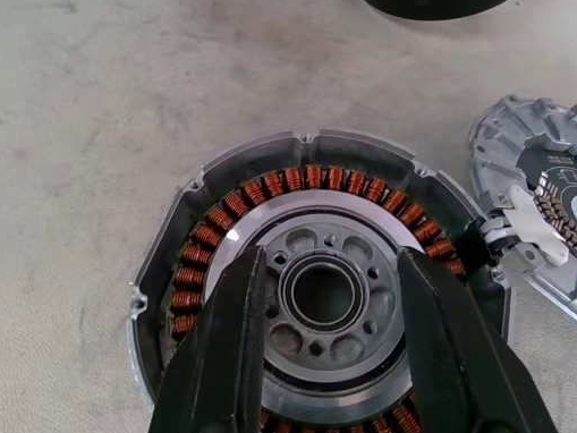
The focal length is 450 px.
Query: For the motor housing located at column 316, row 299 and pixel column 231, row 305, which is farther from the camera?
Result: the motor housing located at column 316, row 299
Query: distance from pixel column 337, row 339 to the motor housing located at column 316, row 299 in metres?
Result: ~0.010m
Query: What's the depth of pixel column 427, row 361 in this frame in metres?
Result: ~0.076m
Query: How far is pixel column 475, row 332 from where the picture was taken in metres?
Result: ~0.071m
